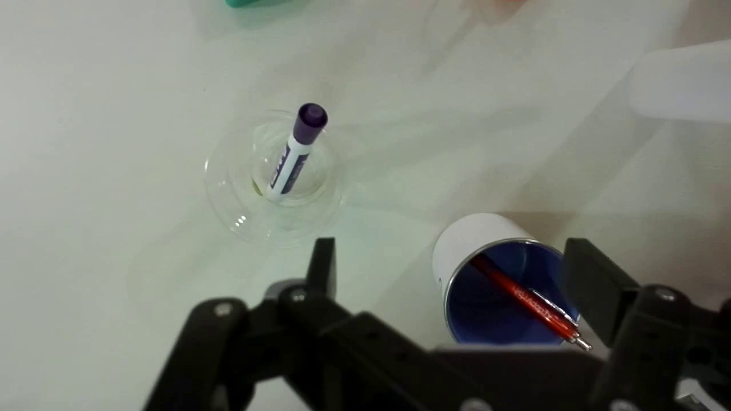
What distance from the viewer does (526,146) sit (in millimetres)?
351

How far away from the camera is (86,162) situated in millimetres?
342

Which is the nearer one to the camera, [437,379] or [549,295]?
[437,379]

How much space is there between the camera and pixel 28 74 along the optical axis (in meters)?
0.325

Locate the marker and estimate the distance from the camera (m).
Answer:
(292, 160), 0.287 m

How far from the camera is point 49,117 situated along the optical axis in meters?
0.333

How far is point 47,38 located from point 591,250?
0.393m

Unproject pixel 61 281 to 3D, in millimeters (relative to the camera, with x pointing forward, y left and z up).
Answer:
(366, 268, -65)

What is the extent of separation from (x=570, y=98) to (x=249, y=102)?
0.260 meters

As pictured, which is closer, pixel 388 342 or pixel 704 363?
pixel 388 342

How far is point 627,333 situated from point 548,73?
0.294 metres

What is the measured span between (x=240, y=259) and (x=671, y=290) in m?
0.318

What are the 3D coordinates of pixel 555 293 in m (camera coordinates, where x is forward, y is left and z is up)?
(0.316, -0.141, -0.065)

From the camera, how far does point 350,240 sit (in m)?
0.364

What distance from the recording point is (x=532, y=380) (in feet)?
0.283

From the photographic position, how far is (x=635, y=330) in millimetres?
93

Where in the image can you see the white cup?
(468, 235)

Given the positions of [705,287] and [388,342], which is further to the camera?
[705,287]

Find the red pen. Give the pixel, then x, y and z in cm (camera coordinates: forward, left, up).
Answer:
(525, 297), at (31.1, -11.6, -6.7)

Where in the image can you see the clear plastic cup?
(239, 220)

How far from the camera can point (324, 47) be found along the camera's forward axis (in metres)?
0.327
